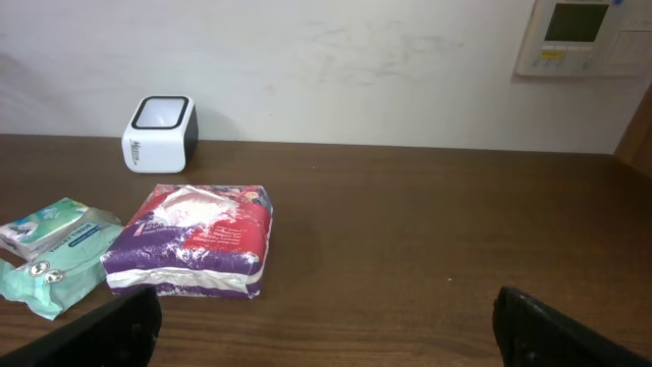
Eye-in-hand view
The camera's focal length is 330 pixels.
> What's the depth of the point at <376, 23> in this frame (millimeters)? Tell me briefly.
The estimated depth of the point at <376, 23> from the camera is 534 mm.
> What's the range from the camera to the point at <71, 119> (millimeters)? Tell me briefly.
The point at <71, 119> has a depth from the camera of 616 mm.
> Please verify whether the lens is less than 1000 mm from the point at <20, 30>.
Yes
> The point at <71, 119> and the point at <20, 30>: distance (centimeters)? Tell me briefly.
The point at <20, 30> lies at a distance from the point at <71, 119> of about 15.5 cm.
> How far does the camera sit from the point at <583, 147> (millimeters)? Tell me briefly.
From the viewpoint of this photo, the point at <583, 147> is 638 mm away.
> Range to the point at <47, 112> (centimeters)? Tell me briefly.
Along the camera's viewing axis, the point at <47, 112> is 61.0 cm out.
